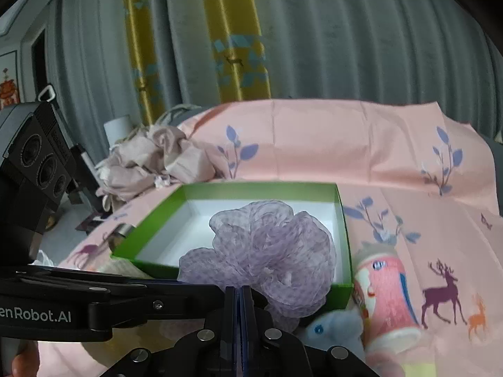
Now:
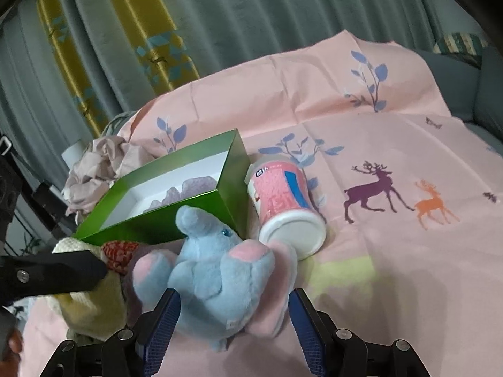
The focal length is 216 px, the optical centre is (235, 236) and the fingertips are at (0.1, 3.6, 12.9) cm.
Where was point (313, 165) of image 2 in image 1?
[396, 250]
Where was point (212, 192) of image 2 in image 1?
[348, 285]
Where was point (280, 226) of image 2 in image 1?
[397, 337]
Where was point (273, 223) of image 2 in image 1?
[395, 335]
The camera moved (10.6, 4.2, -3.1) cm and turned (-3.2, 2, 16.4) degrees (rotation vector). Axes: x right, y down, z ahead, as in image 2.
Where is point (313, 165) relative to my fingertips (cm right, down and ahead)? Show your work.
In image 1: (396, 250)
Lens distortion: too large to triangulate
Depth ≈ 28.3 cm
Right of the camera ≈ 11.3 cm
Down from the camera ≈ -10.2 cm
From the fingertips = (right, down, depth) - fingertips = (11.3, -10.2, 28.3) - (0.1, 3.6, 12.9) = (11.2, -13.8, 15.4) cm
Between the fingers? no
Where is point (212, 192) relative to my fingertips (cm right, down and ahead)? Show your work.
In image 1: (348, 285)
Lens distortion: too large to triangulate
Depth ≈ 18.0 cm
Right of the camera = (x - centre x) * depth / focal length = (212 - 235) * 18.0 / 216 = -1.9 cm
Down from the camera = (y - centre y) * depth / focal length = (192 - 236) * 18.0 / 216 = -3.7 cm
From the fingertips = (right, down, depth) - fingertips = (-1.9, -3.7, 18.0) - (0.1, 3.6, 12.9) = (-2.0, -7.3, 5.1) cm
Between the fingers? no
